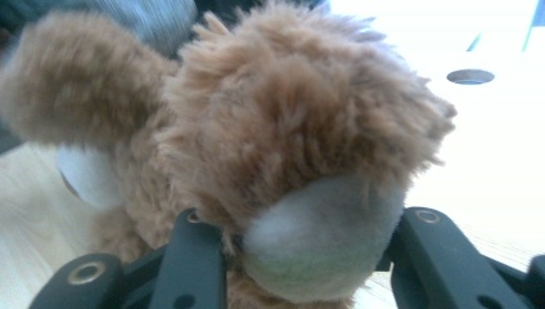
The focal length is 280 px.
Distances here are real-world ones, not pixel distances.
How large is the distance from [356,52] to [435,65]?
0.399 meters

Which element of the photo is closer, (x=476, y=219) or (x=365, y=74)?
(x=365, y=74)

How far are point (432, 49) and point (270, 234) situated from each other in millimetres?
480

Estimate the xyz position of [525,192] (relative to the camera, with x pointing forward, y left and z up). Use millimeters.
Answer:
(193, -176, -27)

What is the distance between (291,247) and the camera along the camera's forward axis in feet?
0.211

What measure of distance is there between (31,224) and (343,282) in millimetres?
335

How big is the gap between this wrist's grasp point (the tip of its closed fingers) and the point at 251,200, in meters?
0.048

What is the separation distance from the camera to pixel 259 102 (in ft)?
0.208

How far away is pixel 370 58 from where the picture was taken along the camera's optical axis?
0.202ft

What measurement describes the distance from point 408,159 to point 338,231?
22 mm

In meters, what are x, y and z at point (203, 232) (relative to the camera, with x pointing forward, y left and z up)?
(0.070, 0.017, -0.020)

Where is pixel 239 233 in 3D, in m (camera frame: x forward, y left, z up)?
(0.070, 0.008, -0.020)

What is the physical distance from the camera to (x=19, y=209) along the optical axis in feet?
1.003

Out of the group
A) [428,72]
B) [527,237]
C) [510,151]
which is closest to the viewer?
[527,237]

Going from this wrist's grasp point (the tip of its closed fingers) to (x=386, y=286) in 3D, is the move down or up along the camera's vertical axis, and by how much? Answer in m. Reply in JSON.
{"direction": "down", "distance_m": 0.070}

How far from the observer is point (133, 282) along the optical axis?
0.063 m

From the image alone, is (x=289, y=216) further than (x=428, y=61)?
No

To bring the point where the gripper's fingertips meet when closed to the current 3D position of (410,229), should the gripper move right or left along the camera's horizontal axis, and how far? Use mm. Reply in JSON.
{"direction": "right", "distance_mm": 25}

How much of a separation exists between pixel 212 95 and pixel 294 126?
2.2 centimetres

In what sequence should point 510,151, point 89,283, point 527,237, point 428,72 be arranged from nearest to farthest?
1. point 89,283
2. point 527,237
3. point 510,151
4. point 428,72

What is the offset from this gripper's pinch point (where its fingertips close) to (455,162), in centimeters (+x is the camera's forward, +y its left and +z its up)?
(11.6, -14.2, -0.1)

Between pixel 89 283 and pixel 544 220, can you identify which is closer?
pixel 89 283

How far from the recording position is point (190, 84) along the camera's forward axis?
0.070 m

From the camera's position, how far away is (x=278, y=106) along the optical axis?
0.204ft

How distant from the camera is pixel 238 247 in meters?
0.070

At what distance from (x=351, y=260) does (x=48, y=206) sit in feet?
1.143

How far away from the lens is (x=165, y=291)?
0.169 feet
